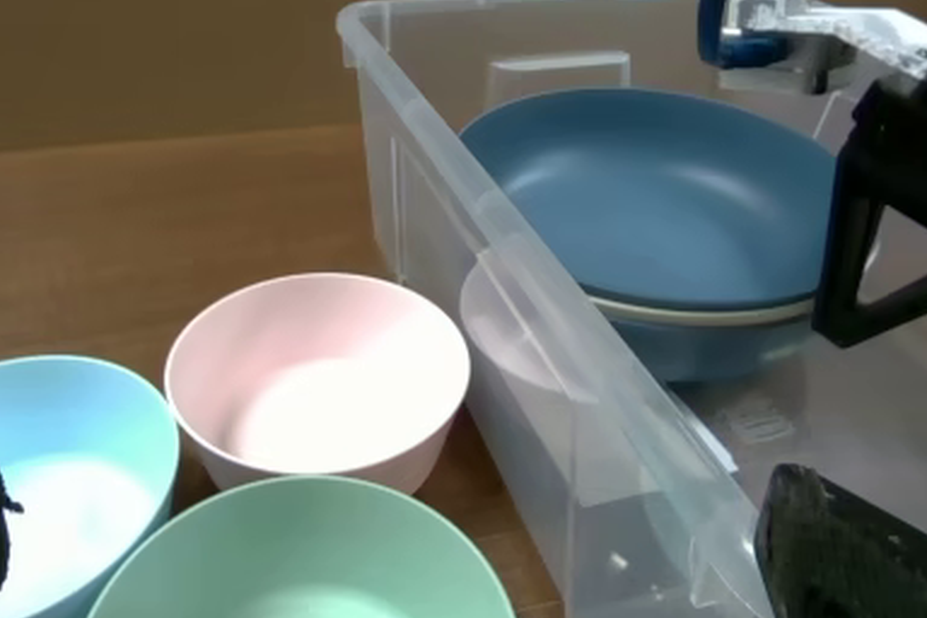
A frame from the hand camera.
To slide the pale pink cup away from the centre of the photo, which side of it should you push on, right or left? right
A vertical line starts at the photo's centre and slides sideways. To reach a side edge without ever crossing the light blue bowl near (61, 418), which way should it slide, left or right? right
